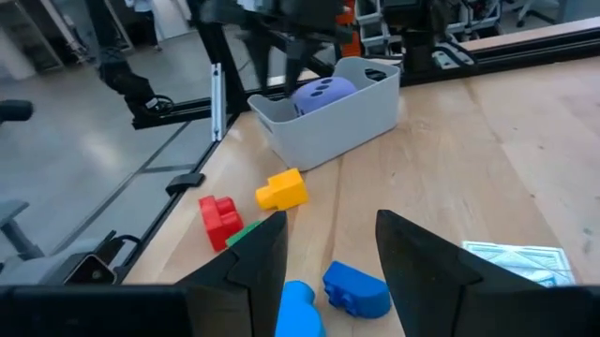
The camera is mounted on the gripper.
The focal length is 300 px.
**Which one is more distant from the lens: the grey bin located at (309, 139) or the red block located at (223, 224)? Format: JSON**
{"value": "grey bin"}

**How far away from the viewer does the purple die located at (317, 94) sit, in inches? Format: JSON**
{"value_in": 16}

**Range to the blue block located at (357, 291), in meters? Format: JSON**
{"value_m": 0.22}

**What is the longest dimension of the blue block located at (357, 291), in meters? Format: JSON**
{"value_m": 0.05}

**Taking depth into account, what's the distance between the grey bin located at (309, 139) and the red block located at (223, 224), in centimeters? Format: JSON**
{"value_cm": 15}

